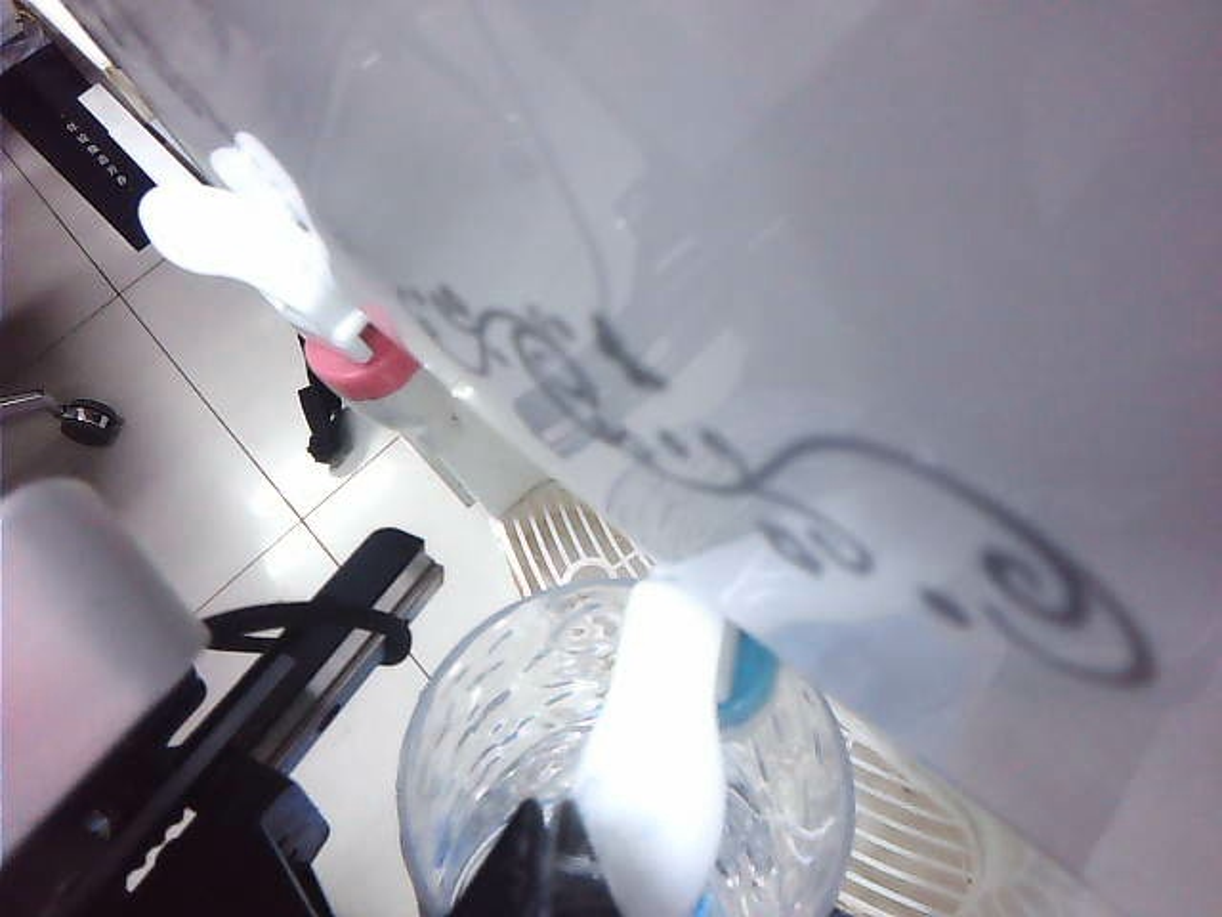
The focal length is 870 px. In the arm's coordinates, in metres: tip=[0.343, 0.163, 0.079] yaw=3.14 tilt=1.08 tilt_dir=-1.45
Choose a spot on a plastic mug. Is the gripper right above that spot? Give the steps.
Plastic mug: pixel (501, 736)
Going straight down, the gripper lands at: (574, 811)
Offset right in the picture ~ -0.039 m
Offset up in the picture ~ 0.025 m
Picture right, in the arm's axes = (cos(yaw), sin(yaw)) = (cos(3.14), sin(3.14)) = (-1.000, 0.002)
Picture up, in the arm's axes = (-sin(yaw), cos(yaw)) = (-0.002, -1.000)
Move = offset right * picture right + offset up * picture up = -0.039 * (-1.000, 0.002) + 0.025 * (-0.002, -1.000) = (0.039, -0.025) m
New position = tip + move = (0.343, 0.163) + (0.039, -0.025) = (0.382, 0.138) m
Distance to move = sqrt(0.039**2 + (-0.025)**2) = 0.046 m
Lined up (within 0.02 m)? 0.046 >= 0.02, so no
